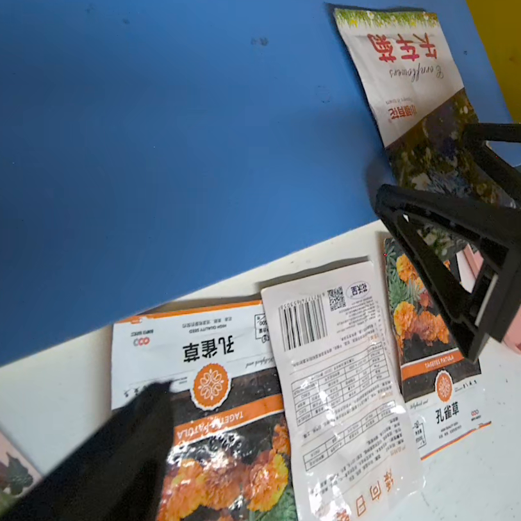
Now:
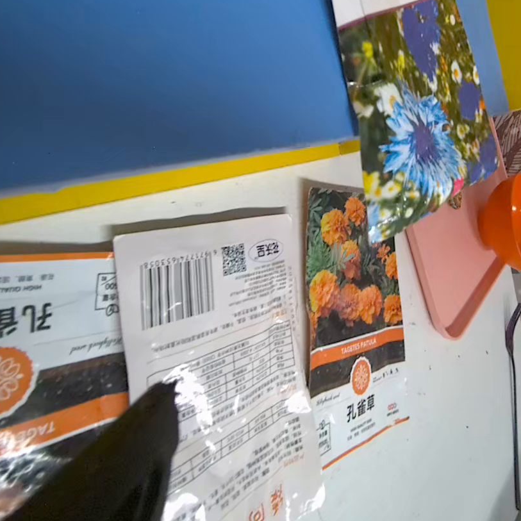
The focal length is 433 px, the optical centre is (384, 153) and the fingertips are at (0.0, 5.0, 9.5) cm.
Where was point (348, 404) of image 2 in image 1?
[436, 409]
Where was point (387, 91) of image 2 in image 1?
[420, 179]
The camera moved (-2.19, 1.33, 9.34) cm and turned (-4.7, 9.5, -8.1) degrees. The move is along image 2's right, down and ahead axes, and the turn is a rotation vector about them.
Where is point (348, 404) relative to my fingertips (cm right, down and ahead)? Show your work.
Match in image 1: (436, 409)
Lens distortion: small, but non-square pixels can throw off triangulation
Depth by eye ≈ 31.1 cm
Right of the camera ≈ -2.6 cm
Down from the camera ≈ 16.9 cm
Offset = (right, down, depth) − fingertips = (-2.6, 16.9, 31.1) − (0.0, 5.0, 9.5) = (-2.6, 11.9, 21.6) cm
Between the fingers? no
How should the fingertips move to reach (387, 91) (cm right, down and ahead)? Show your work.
Match in image 1: (420, 179)
Lens distortion: small, but non-square pixels can throw off triangulation
Depth by eye ≈ 15.0 cm
Right of the camera = (x − centre x) × depth ÷ focal length = (387 − 384) × 15.0 ÷ 433 = 0.1 cm
Down from the camera = (y − centre y) × depth ÷ focal length = (91 − 153) × 15.0 ÷ 433 = -2.1 cm
Offset = (right, down, depth) − fingertips = (0.1, -2.1, 15.0) − (0.0, 5.0, 9.5) = (0.1, -7.1, 5.5) cm
Between the fingers? no
